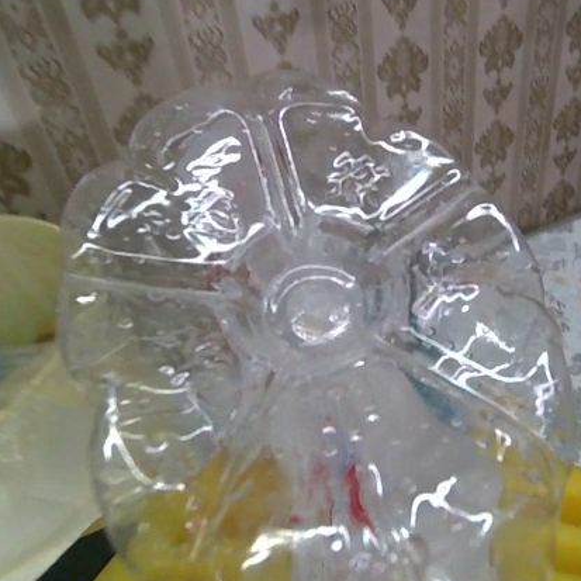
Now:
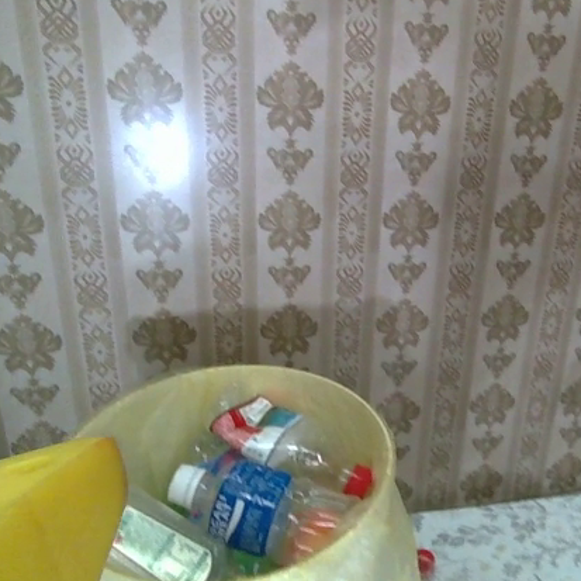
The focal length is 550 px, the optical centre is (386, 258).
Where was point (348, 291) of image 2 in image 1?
[55, 100]
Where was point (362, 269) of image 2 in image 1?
[57, 61]
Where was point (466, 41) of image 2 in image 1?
out of view
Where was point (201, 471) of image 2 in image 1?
out of view
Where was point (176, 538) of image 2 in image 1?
out of view
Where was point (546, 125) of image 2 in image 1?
out of view
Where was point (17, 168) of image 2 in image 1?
out of view
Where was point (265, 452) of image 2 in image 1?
out of view
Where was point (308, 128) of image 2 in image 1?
out of view
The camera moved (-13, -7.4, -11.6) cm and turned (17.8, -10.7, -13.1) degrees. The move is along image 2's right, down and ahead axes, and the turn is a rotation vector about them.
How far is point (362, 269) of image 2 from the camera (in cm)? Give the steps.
Same point in image 1: (57, 61)
Lens distortion: small
Without the rotation = (57, 61) rotated by (-17.8, 10.7, 13.1) degrees = (227, 199)
Parallax in x = 227 - 362 = -135 px
Pixels from centre = 227 - 386 = -159 px
Depth = (focal length × move right - pixels from centre × move ahead) / parallax = (550 × (-13) - (-159) × (-11.6)) / (-135) = (-7150 - 1844.4) / (-135) = -8994.4 / (-135) = 66.6 cm
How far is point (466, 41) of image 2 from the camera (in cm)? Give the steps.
Same point in image 1: out of view, so can't triangulate
Depth by eye ≈ 59.1 cm
